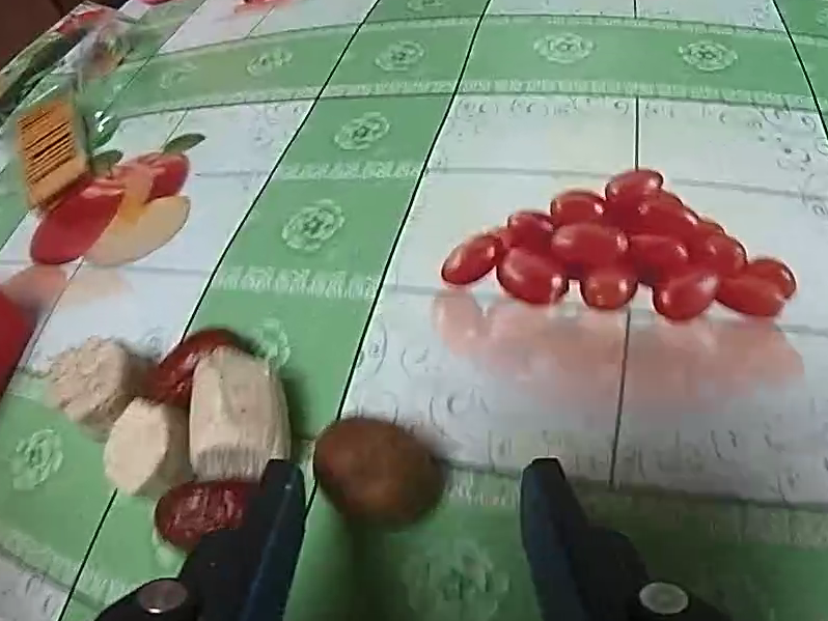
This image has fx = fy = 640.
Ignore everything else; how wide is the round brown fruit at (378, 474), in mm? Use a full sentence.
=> Measured across, the round brown fruit at (378, 474) comes to 27 millimeters.
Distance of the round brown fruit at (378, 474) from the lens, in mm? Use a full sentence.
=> The z-distance from the camera to the round brown fruit at (378, 474) is 125 millimeters.
